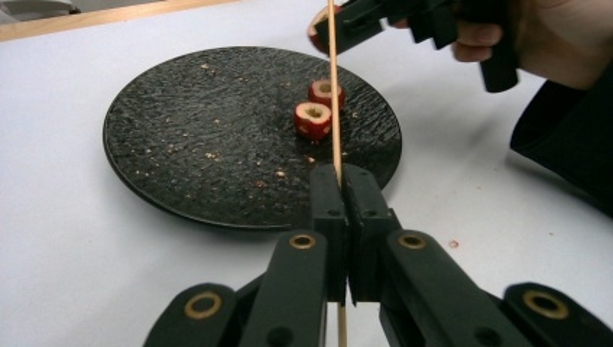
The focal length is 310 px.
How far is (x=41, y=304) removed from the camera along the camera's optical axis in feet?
0.48

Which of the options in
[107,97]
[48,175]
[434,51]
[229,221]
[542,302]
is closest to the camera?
[542,302]

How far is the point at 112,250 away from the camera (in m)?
0.17

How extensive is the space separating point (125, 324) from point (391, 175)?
0.543ft

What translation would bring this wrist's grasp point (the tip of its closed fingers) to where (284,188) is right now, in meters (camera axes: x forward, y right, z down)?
(0.083, -0.024, 0.002)

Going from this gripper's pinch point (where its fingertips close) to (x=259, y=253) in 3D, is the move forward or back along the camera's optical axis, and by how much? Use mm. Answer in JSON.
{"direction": "forward", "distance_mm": 65}

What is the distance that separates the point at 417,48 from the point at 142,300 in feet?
1.33

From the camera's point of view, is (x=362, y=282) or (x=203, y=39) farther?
(x=203, y=39)

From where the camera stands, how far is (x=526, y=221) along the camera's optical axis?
0.22 meters

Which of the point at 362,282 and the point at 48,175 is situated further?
the point at 48,175

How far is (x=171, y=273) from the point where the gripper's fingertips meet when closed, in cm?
10.5

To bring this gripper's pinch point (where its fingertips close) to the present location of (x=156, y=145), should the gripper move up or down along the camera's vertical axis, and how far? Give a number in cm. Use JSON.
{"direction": "up", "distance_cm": 2.6}

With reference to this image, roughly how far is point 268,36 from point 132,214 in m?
0.27

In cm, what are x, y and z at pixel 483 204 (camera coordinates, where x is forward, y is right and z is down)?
(22.6, 12.8, 2.2)

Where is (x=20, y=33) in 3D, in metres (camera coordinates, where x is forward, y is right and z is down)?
(0.346, -0.316, -0.155)

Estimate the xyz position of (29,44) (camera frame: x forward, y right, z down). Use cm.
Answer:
(29.9, -26.6, -12.4)

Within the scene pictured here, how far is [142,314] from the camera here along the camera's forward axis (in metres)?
0.15

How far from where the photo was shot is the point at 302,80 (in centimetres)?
28.8

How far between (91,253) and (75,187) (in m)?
0.05

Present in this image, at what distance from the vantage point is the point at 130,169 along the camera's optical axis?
0.18 meters

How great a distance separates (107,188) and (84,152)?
0.04 metres

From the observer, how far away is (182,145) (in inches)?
8.35

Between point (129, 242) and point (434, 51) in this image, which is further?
point (434, 51)

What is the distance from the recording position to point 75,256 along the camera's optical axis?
0.16m

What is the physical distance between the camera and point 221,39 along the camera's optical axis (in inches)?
14.00

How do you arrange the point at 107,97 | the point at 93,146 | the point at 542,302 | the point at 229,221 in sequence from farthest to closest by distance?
the point at 107,97 > the point at 93,146 > the point at 229,221 > the point at 542,302

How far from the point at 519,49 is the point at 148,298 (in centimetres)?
28.5
